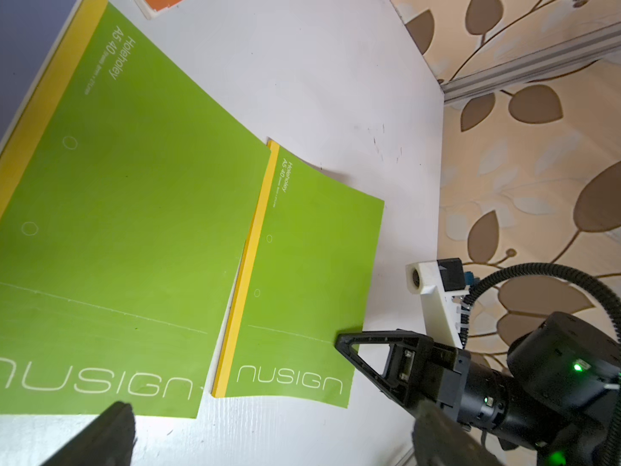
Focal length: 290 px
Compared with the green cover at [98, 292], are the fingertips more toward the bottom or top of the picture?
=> bottom
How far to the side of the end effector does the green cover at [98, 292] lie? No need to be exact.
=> left: 0.10 m
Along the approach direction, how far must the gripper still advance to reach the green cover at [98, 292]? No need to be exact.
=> 0.08 m
